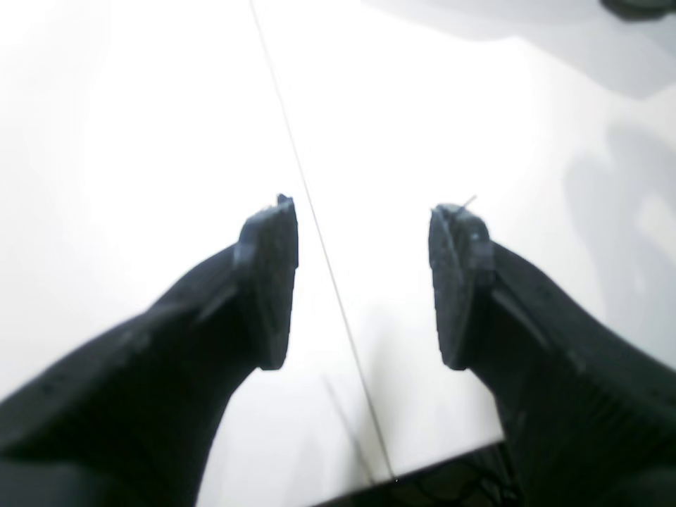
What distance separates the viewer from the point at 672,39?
231 mm

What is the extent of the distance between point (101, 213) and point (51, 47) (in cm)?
12.8

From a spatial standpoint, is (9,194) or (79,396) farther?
(9,194)

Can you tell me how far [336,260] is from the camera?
8.56 inches

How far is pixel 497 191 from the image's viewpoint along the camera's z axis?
218 millimetres

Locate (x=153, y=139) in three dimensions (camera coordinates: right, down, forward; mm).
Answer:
(-113, -71, 246)

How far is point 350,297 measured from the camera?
0.212m

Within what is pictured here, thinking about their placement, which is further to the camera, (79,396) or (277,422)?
(277,422)

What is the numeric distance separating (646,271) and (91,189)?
0.326 m

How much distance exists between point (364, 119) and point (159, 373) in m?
0.206

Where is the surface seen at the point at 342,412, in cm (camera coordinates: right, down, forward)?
(0.3, 8.3, 19.9)

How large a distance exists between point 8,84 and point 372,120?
0.238 meters

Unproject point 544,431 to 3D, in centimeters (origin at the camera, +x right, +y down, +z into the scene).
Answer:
(3.5, 3.0, 6.2)

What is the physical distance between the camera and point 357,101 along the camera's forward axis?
0.240 m

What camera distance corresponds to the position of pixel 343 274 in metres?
0.215

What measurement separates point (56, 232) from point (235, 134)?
0.391 ft

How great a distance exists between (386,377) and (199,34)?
249mm

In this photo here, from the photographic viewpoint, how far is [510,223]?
213 millimetres

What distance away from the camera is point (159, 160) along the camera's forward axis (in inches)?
9.54

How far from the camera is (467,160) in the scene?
0.224 meters
